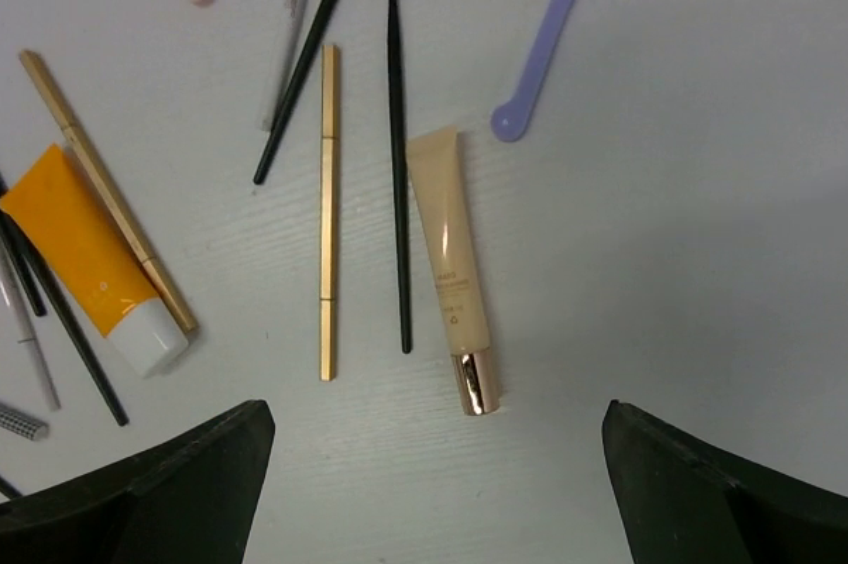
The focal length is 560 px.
Q: If the white pencil @ <284, 50> had been mistakenly moved to exactly where the beige tube is, which way would it need to go back in the image, right or left? Answer in JSON.
A: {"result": "left"}
Q: Sliding the white pencil @ <284, 50> straight sideways in the image until it meets the beige tube, which direction would it travel: right or left? Answer in JSON.
A: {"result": "right"}
